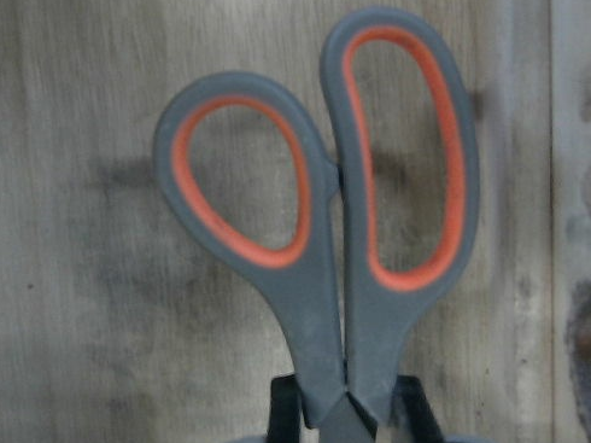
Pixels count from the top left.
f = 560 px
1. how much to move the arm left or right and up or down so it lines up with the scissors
0.001 metres left; 0.014 metres up
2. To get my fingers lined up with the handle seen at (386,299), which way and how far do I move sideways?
0.009 metres right
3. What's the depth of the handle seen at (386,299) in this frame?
0.140 metres
